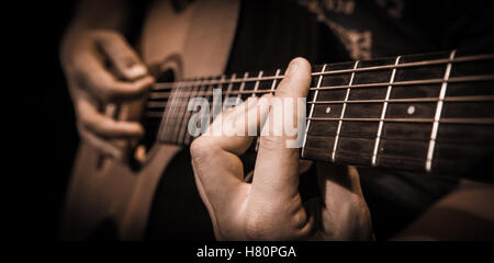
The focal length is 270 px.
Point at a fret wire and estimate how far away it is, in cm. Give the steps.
Pixel: (438, 114)
Edges: (426, 170), (452, 50)
Apparent size = √((452 - 426)² + (170 - 50)²) = 123 px
True size ≈ 4.6 cm
Depth = focal length × true size / apparent size = 270 × 4.6 / 123 = 10.1 cm
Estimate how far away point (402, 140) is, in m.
0.11
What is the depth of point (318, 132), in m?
0.13
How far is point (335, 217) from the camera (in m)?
0.15
